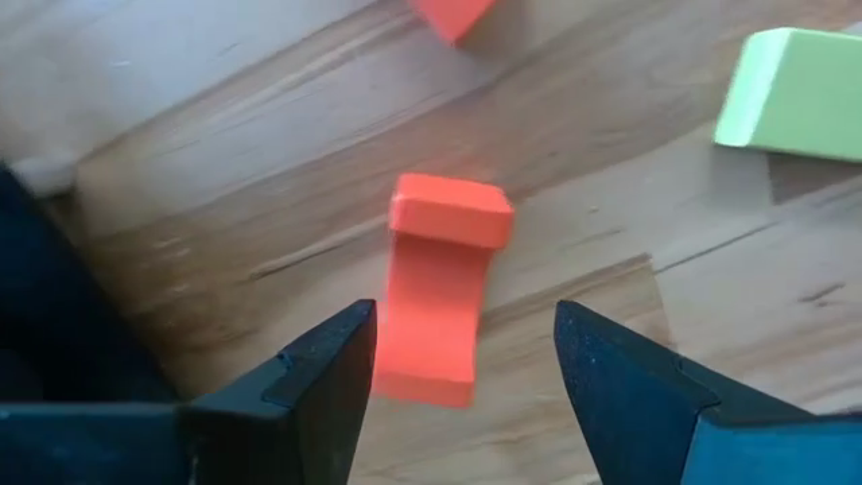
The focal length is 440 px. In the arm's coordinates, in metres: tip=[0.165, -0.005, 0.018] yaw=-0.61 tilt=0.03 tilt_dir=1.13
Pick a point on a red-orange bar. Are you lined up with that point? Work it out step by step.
Red-orange bar: at (438, 291)
Spot straight below the gripper: (469, 291)
Offset right in the image ≈ -0.009 m
Offset up in the image ≈ 0.000 m
Image right, in the arm's axes = (cos(yaw), sin(yaw)) = (cos(-0.61), sin(-0.61)) = (0.820, -0.573)
Image up, in the arm's axes = (-sin(yaw), cos(yaw)) = (0.573, 0.820)
Move = offset right × image right + offset up × image up = -0.009 × (0.820, -0.573) + 0.000 × (0.573, 0.820) = (-0.007, 0.005) m
New position = tip + move = (0.165, -0.005) + (-0.007, 0.005) = (0.158, 0.000) m
Distance to move = √((-0.007)² + 0.005²) = 0.009 m
Lined up (within 0.02 m)? 0.009 < 0.02, so yes
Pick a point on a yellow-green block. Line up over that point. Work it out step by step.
Yellow-green block: at (796, 92)
Spot straight below the gripper: (469, 291)
Offset right in the image ≈ 0.083 m
Offset up in the image ≈ 0.056 m
Image right, in the arm's axes = (cos(yaw), sin(yaw)) = (cos(-0.61), sin(-0.61)) = (0.820, -0.573)
Image up, in the arm's axes = (-sin(yaw), cos(yaw)) = (0.573, 0.820)
Move = offset right × image right + offset up × image up = 0.083 × (0.820, -0.573) + 0.056 × (0.573, 0.820) = (0.100, -0.002) m
New position = tip + move = (0.165, -0.005) + (0.100, -0.002) = (0.265, -0.007) m
Distance to move = √(0.100² + (-0.002)²) = 0.100 m
Lined up before the move (within 0.02 m)? 0.100 ≥ 0.02, so no
